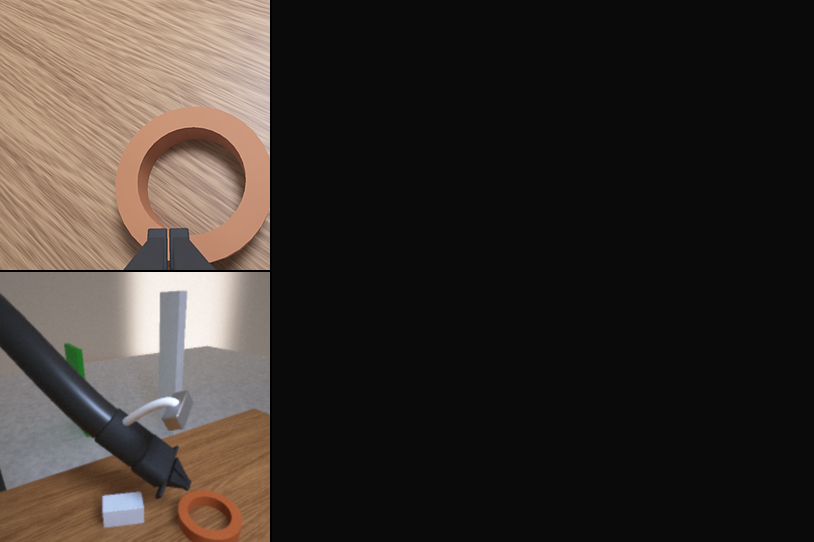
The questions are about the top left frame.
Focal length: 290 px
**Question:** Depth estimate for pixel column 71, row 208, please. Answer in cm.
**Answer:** ~25.1 cm

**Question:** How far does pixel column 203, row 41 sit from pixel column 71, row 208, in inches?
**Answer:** ~7.5 in

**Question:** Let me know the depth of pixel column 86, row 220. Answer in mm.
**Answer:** ~242 mm

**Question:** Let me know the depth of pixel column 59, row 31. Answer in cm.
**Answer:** ~34.2 cm

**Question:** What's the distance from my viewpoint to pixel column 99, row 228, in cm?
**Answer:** ~23.6 cm

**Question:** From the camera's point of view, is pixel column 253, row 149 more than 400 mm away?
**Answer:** no

